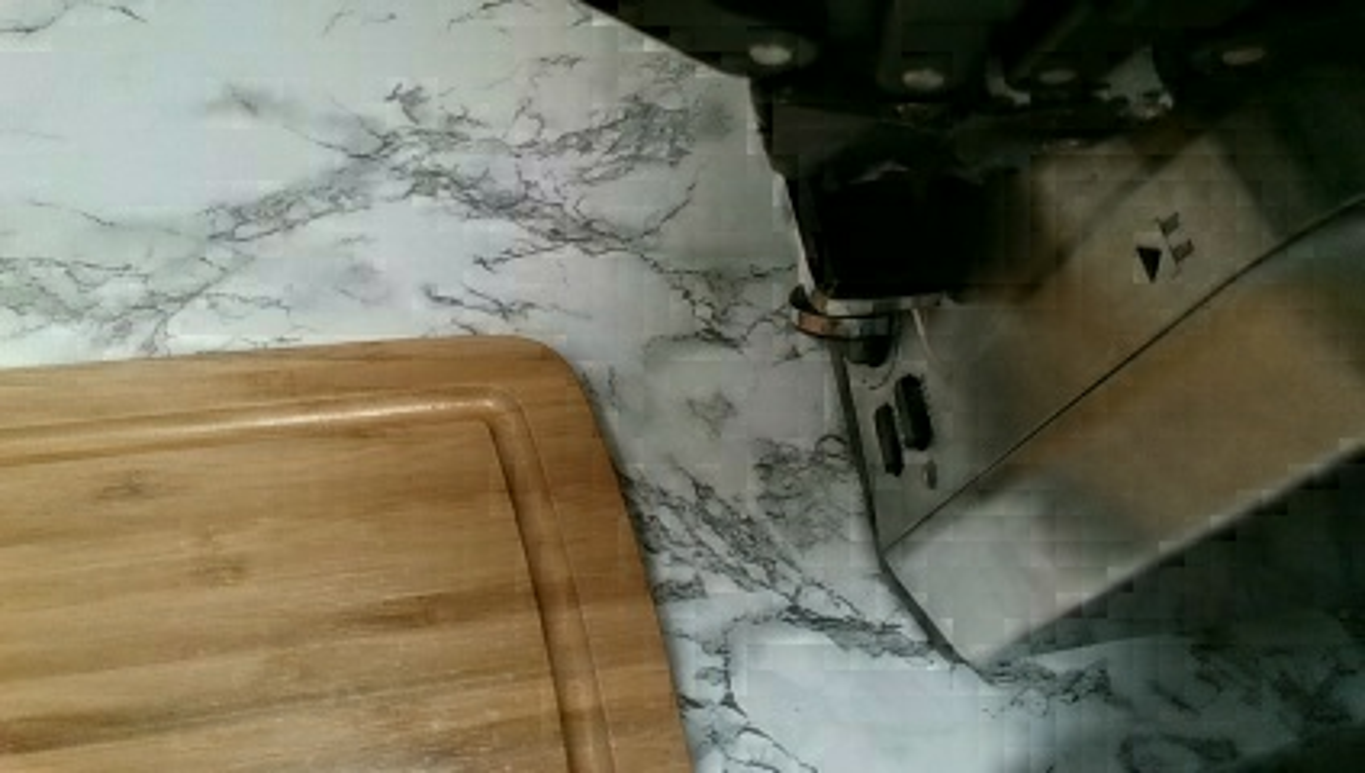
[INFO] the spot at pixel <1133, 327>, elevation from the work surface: 5.3 in
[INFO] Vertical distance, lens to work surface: 9.9 in
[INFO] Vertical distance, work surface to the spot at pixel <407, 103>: 0.0 in
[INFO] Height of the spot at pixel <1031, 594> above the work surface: 2.7 in
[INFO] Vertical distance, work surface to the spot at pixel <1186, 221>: 5.9 in
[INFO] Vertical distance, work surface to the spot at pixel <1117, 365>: 5.0 in
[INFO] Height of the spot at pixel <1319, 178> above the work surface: 6.5 in
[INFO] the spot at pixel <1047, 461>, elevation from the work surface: 4.0 in
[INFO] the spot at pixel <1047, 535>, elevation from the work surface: 3.4 in
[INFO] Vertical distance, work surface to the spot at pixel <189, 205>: 0.0 in
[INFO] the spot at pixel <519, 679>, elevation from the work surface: 0.7 in
